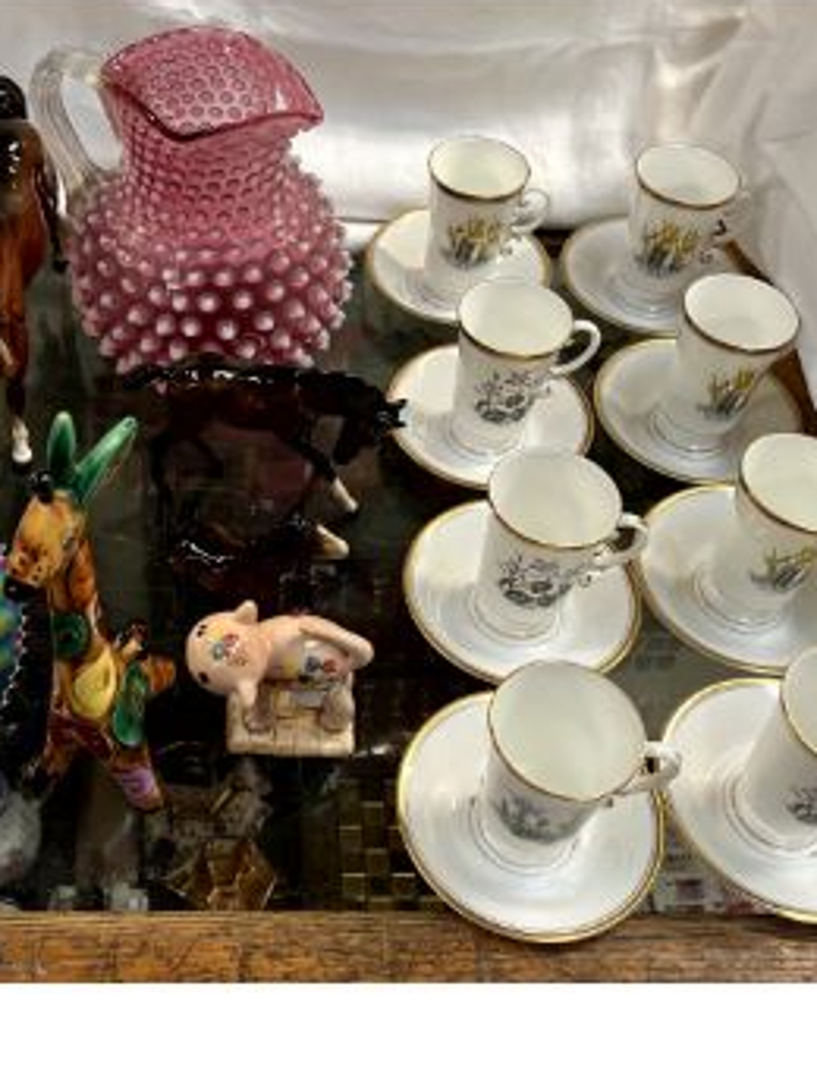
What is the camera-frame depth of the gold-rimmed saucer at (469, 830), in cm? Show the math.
Edge pixels: (402, 759), (644, 904)
Actual size across the view ≈ 13.8 cm
Size in the image = sqrt((644 - 402)^2 + (904 - 759)^2) = 282 px
Focal length ≈ 1280 px
Distance = focal length * actual size / size in the image = 1280 * 13.8 / 282 = 62.6 cm
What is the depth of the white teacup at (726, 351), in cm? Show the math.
Edge pixels: (742, 274), (697, 452)
Actual size across the view ≈ 11.6 cm
Size in the image = sqrt((742 - 697)^2 + (452 - 274)^2) = 184 px
Distance = focal length * actual size / size in the image = 1280 * 11.6 / 184 = 80.7 cm
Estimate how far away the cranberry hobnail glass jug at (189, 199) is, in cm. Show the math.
Edge pixels: (189, 25), (189, 360)
Actual size across the view ≈ 19.0 cm
Size in the image = 360 - 25 = 335 px
Distance = focal length * actual size / size in the image = 1280 * 19.0 / 335 = 72.6 cm
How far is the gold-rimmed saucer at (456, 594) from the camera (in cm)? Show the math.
Edge pixels: (403, 601), (640, 601)
Actual size across the view ≈ 13.5 cm
Size in the image = 640 - 403 = 237 px
Distance = focal length * actual size / size in the image = 1280 * 13.5 / 237 = 72.9 cm
